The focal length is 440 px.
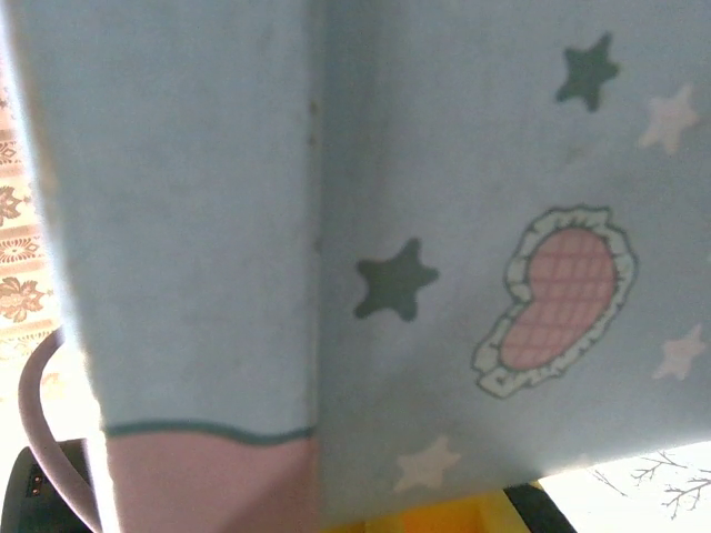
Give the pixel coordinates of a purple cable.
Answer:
[39,433]

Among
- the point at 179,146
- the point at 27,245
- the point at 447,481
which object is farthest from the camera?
the point at 27,245

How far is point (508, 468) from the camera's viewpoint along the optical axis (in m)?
0.059

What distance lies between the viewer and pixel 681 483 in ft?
0.302

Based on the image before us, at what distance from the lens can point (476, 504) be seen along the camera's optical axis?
0.193ft

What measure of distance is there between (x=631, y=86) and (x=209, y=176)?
4.5 centimetres

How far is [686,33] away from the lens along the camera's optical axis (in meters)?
0.045

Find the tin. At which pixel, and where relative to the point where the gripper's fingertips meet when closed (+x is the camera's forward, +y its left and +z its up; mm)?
(446, 168), offset (-49, -8, 46)

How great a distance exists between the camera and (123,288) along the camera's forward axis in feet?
0.127

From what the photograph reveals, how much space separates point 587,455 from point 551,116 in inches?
1.91

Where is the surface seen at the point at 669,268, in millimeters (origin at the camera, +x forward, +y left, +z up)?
(54, -39, 0)

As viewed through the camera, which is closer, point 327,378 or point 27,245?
point 327,378

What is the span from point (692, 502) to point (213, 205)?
4.42 inches

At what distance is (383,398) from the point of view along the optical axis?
5.0 cm

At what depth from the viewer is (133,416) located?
0.042m

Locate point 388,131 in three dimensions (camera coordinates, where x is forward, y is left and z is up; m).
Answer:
(0.042, -0.003, 0.013)

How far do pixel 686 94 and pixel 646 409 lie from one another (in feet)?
0.139

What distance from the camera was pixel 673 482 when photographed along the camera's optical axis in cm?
9.4
